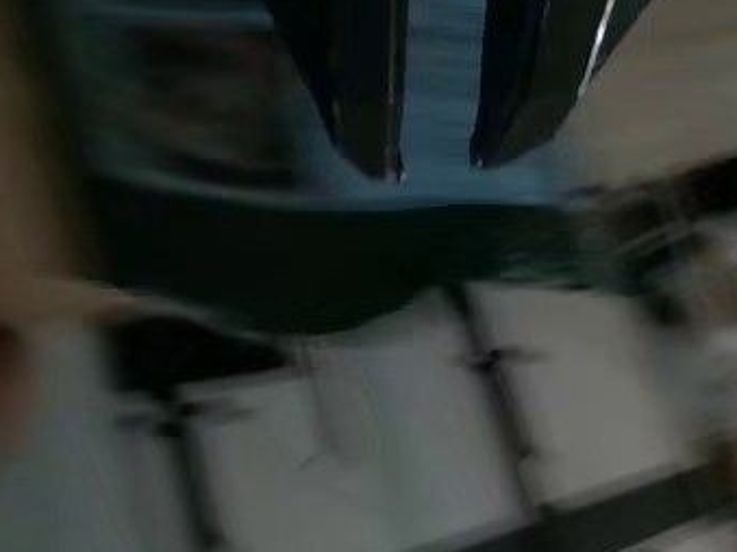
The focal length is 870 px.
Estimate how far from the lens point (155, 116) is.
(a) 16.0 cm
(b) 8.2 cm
a
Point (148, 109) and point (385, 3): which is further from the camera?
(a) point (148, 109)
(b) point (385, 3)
a
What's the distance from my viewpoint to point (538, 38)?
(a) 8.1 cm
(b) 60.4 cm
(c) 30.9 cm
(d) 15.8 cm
a
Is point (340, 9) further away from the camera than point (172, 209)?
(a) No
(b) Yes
a
